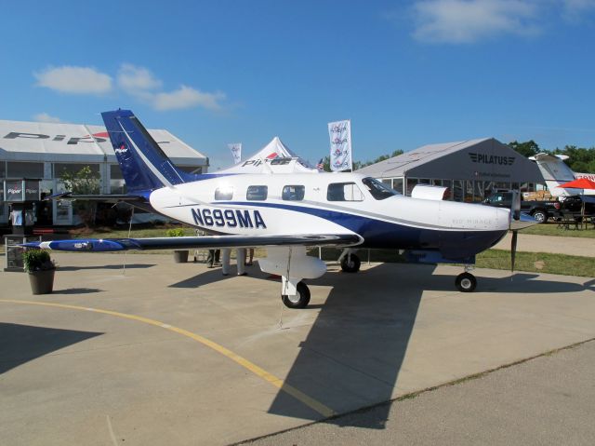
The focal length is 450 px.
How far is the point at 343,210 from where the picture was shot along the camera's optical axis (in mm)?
9625

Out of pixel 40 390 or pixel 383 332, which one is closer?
pixel 40 390

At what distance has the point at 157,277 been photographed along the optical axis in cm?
1197

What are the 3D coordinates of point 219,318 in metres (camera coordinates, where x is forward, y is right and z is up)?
(7.59, -1.31, -1.61)

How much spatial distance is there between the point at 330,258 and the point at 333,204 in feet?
17.8

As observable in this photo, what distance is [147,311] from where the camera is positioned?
321 inches

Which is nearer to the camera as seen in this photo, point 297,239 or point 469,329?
point 469,329

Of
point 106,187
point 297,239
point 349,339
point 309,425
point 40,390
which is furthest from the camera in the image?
point 106,187

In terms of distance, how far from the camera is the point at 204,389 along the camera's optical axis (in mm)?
4703

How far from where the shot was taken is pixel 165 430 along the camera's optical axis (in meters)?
3.83

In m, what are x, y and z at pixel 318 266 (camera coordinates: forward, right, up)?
(8.38, 0.39, -0.81)

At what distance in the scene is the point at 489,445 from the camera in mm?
3617

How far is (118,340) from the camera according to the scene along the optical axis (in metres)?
6.41

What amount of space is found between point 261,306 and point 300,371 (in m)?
3.40

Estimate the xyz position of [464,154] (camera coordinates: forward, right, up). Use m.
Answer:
(36.44, 13.47, 5.55)

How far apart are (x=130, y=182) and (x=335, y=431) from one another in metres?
10.7

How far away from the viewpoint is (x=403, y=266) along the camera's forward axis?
13453 mm

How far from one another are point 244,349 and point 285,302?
255 centimetres

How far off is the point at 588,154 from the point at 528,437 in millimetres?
90835

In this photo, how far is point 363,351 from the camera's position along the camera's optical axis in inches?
234

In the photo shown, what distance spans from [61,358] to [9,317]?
2.89 meters

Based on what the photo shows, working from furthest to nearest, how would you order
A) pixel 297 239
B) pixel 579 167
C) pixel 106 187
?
pixel 579 167
pixel 106 187
pixel 297 239

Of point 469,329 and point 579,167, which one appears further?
point 579,167
